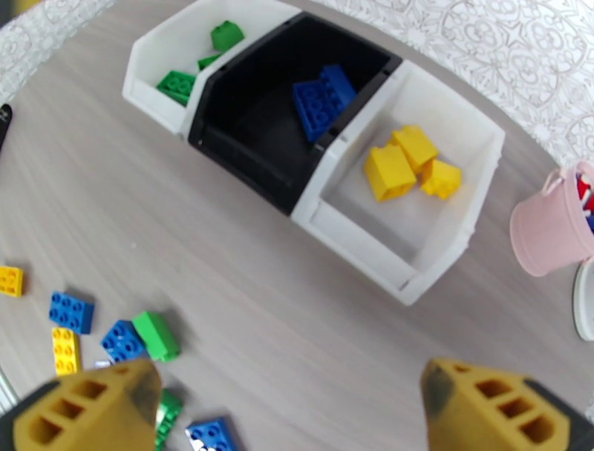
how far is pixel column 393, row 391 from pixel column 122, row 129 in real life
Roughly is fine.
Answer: about 39 cm
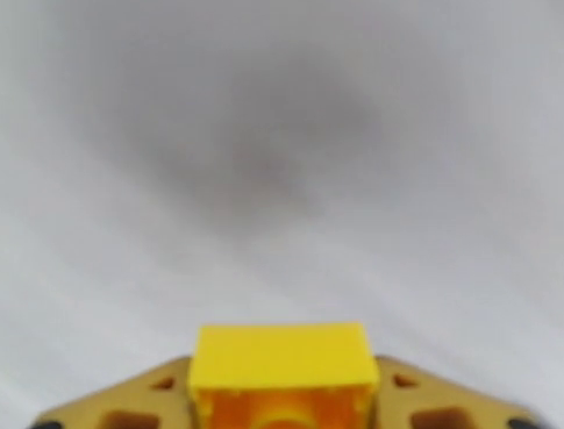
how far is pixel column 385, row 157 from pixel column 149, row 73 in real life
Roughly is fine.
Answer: about 7 cm
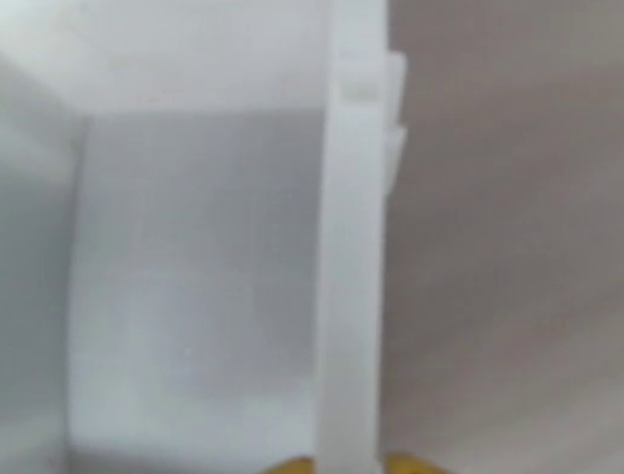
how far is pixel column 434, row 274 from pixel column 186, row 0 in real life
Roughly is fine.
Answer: about 11 cm
